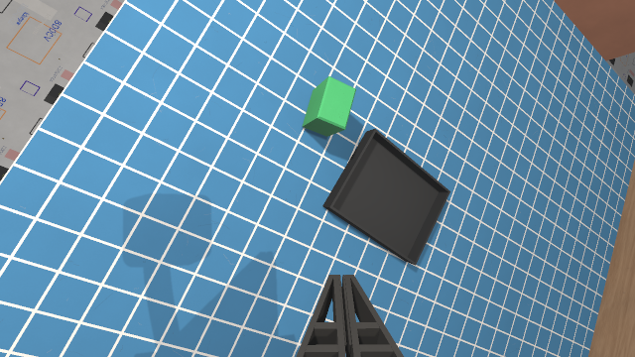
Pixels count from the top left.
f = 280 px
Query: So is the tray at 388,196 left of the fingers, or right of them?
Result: Right.
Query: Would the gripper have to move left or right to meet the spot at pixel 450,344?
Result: Right.
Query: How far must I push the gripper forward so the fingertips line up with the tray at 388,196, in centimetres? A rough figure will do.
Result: Roughly 15 cm.
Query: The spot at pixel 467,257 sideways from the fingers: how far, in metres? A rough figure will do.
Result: Right: 0.16 m.
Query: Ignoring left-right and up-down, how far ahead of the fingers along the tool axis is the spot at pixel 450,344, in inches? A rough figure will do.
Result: Roughly 3 in.
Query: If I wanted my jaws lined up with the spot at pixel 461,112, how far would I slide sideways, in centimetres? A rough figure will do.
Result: Right: 16 cm.
